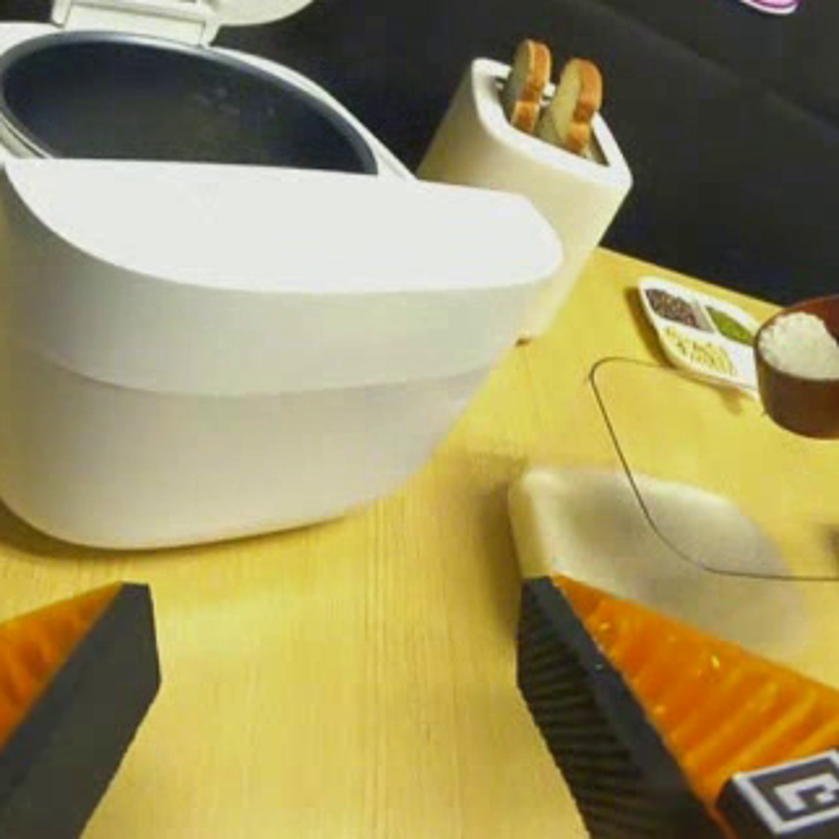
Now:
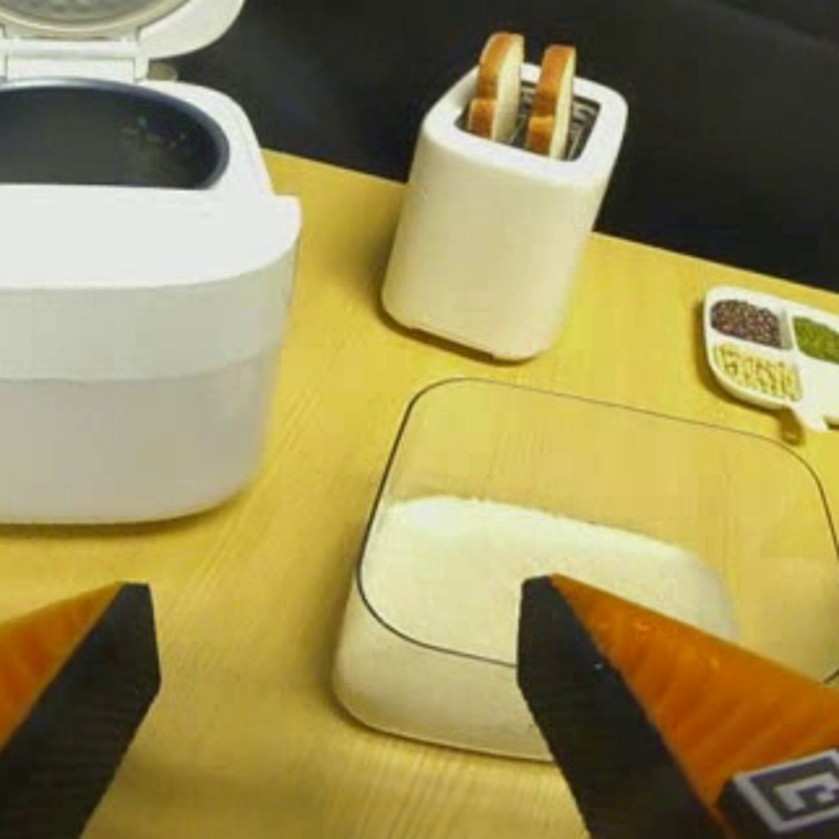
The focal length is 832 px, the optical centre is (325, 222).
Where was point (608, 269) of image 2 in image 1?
hidden
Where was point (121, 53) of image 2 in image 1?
[194, 15]
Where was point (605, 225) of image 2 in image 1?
hidden
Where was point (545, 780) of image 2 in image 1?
hidden
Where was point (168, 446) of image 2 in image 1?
[414, 432]
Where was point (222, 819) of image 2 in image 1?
[517, 773]
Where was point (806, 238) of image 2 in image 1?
[683, 234]
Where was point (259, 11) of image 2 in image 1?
out of view
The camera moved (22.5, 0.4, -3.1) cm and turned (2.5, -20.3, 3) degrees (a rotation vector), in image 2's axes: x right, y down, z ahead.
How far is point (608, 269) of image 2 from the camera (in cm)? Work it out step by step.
Match in image 1: hidden, so can't triangulate
Depth ≈ 68.4 cm
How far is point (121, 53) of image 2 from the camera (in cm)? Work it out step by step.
Match in image 1: (194, 15)
Lens distortion: too large to triangulate
Depth ≈ 52.9 cm
